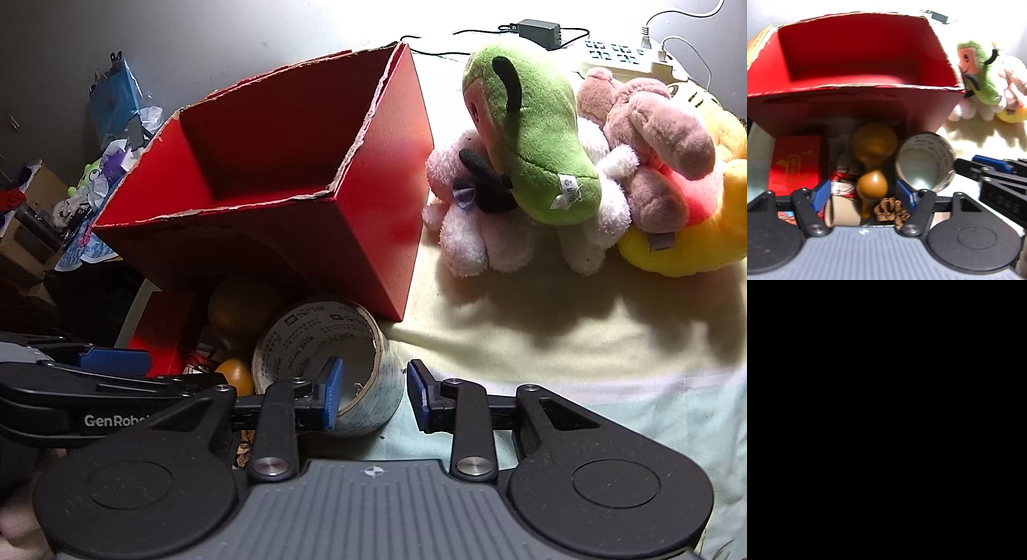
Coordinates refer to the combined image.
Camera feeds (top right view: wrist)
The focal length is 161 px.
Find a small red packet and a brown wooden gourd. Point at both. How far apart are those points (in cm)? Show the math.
Small red packet: at (795, 163), depth ≈ 21.3 cm
Brown wooden gourd: at (873, 163), depth ≈ 19.2 cm
Difference in the image plane ≈ 10.9 cm
Depth difference = 21.3 − 19.2 = 2.1 cm
Distance = √(difference in the image plane² + depth difference²) = √(10.9² + 2.1²) = 11.1 cm
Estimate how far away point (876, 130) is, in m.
0.189
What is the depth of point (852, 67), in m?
0.332
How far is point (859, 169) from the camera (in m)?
0.222
